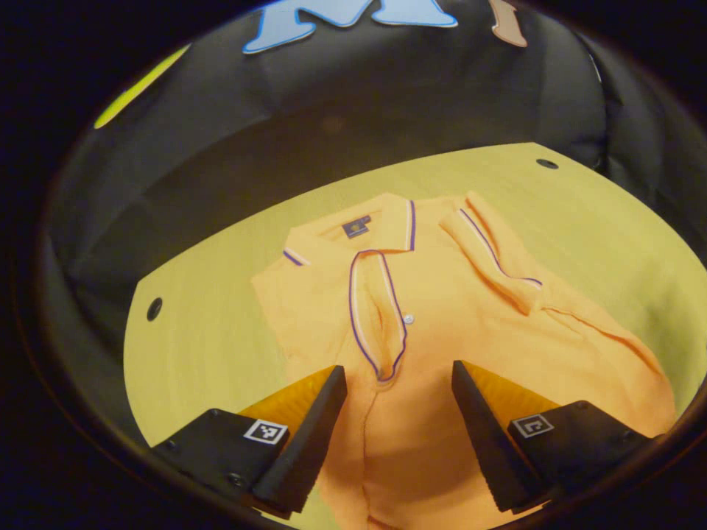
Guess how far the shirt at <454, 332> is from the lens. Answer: From where the picture was taken, the shirt at <454, 332> is about 17.0cm away.
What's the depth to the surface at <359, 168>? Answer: In this image, the depth of the surface at <359, 168> is roughly 44.4cm.
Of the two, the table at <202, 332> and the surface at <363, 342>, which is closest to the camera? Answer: Looking at the table at <202, 332> and the surface at <363, 342>, what sits nearer the lens is the surface at <363, 342>.
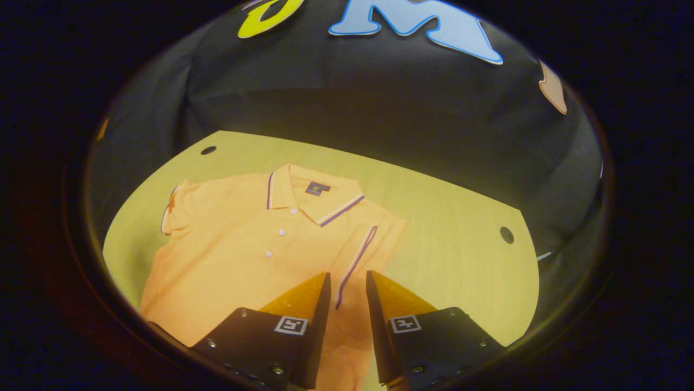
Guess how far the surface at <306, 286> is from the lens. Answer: From where the picture was taken, the surface at <306, 286> is about 11.8cm away.
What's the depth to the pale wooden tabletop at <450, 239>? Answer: In this image, the depth of the pale wooden tabletop at <450, 239> is roughly 27.7cm.
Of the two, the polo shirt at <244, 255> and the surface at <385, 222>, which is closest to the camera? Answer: Looking at the polo shirt at <244, 255> and the surface at <385, 222>, what sits nearer the lens is the polo shirt at <244, 255>.
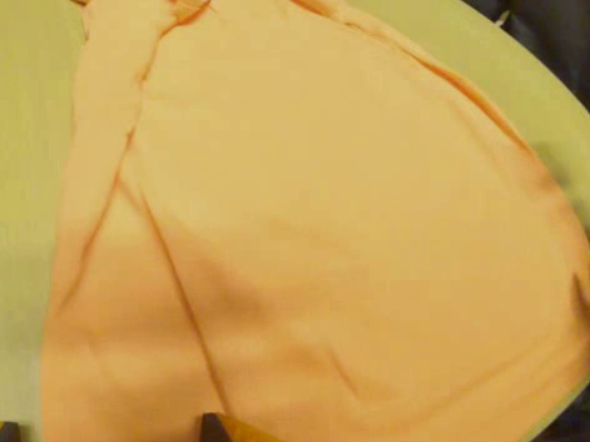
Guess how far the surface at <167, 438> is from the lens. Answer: From where the picture was taken, the surface at <167, 438> is about 12.0cm away.
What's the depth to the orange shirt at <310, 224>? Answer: In this image, the depth of the orange shirt at <310, 224> is roughly 18.9cm.
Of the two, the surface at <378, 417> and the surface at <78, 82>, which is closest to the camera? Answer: Looking at the surface at <378, 417> and the surface at <78, 82>, what sits nearer the lens is the surface at <378, 417>.
